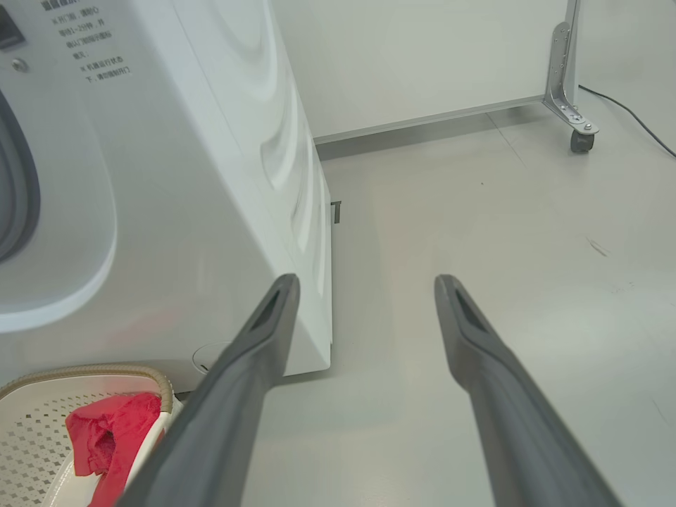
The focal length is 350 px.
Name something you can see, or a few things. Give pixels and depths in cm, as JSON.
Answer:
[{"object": "white panel", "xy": [431, 55], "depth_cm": 72.7}, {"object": "castor leg", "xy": [581, 136], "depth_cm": 69.1}, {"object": "grey floor", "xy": [572, 282], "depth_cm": 50.7}, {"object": "washing machine", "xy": [184, 177], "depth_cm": 24.8}]

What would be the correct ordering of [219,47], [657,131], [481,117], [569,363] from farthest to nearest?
[481,117], [657,131], [569,363], [219,47]

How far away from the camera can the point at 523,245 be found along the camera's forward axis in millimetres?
579

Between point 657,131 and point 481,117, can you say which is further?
point 481,117

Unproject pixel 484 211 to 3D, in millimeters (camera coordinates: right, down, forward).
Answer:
(285, -81, 661)

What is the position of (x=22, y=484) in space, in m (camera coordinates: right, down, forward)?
(-0.393, 0.288, 0.421)

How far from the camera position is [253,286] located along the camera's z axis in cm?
33.4

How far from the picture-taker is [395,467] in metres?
0.386

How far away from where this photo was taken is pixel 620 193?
0.612 m

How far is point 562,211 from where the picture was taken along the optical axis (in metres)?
0.614

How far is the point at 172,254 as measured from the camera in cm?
30.0

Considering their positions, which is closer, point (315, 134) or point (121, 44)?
point (121, 44)

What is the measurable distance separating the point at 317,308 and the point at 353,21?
1.921ft

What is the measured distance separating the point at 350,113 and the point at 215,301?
63.0 centimetres

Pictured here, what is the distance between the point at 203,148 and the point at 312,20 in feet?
1.962

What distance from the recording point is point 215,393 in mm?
68

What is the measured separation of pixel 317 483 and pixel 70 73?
1.425ft

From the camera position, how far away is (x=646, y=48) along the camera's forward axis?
1007 mm
